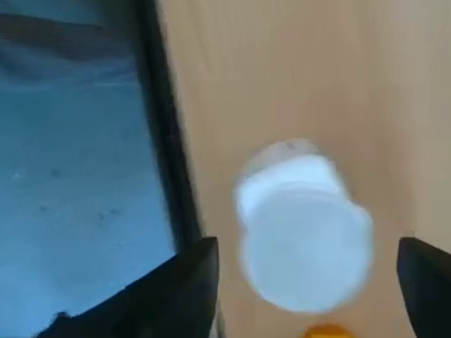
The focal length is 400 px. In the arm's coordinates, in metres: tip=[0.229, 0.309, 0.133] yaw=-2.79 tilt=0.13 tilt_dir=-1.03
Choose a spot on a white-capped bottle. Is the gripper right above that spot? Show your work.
White-capped bottle: at (301, 238)
Going straight down, the gripper lands at: (313, 238)
Offset right in the picture ≈ -0.003 m
Offset up in the picture ≈ 0.000 m
Picture right, in the arm's axes = (cos(yaw), sin(yaw)) = (cos(-2.79), sin(-2.79)) = (-0.939, -0.344)
Picture up, in the arm's axes = (-sin(yaw), cos(yaw)) = (0.344, -0.939)
Move = offset right * picture right + offset up * picture up = -0.003 * (-0.939, -0.344) + 0.000 * (0.344, -0.939) = (0.003, 0.001) m
Goal = tip + move = (0.229, 0.309) + (0.003, 0.001) = (0.232, 0.310) m
Distance to move = sqrt(0.003^2 + 0.001^2) = 0.003 m
Lined up (within 0.02 m)? 0.003 < 0.02, so yes
